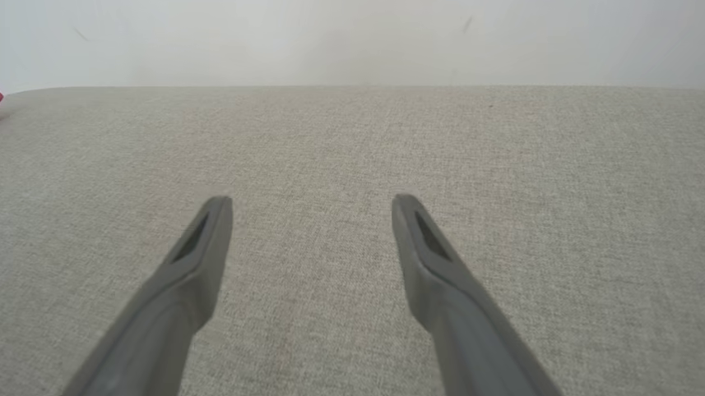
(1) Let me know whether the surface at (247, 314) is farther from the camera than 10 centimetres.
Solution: yes
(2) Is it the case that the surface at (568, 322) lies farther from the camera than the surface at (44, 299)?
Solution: no
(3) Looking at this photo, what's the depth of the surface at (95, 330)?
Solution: It's 15.4 centimetres away.
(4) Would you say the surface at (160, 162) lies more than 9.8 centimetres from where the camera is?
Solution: yes
